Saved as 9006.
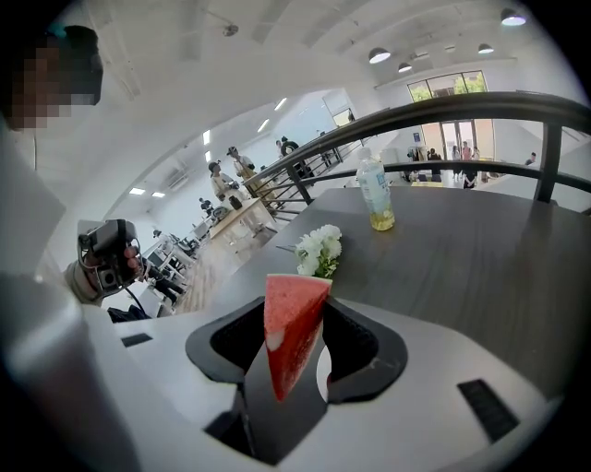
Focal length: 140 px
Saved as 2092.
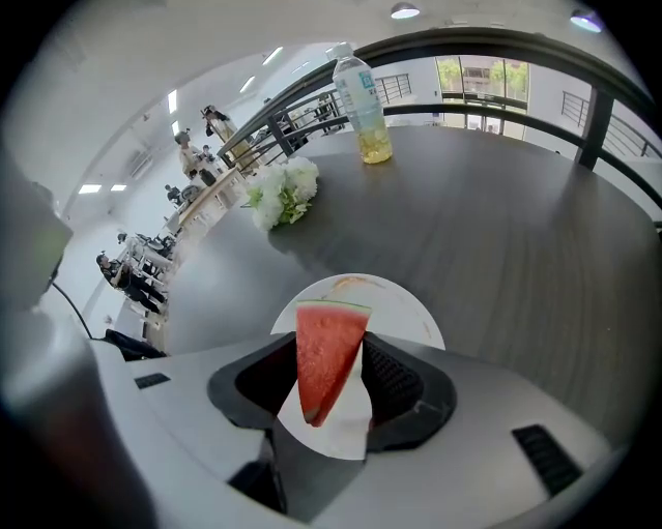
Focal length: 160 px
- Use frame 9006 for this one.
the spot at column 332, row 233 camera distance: 0.38 m
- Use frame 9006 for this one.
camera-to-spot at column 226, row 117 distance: 1.86 m
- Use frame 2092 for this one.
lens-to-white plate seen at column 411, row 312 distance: 0.12 m
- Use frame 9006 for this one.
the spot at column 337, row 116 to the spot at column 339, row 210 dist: 5.26 m
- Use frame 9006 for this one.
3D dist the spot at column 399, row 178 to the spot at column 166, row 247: 9.64 m
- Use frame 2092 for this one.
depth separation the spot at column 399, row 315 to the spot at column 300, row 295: 0.04 m
